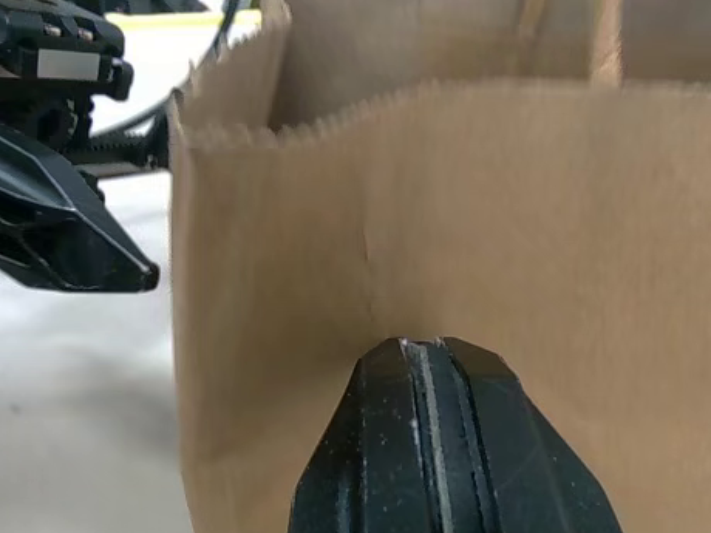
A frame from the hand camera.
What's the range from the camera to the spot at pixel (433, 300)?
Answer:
91 millimetres
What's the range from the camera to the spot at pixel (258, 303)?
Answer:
81 millimetres
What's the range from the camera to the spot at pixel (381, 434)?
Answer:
64 millimetres
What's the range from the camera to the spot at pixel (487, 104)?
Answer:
81 millimetres
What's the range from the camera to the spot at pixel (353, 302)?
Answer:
88 millimetres
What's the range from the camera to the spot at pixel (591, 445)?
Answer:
102 millimetres
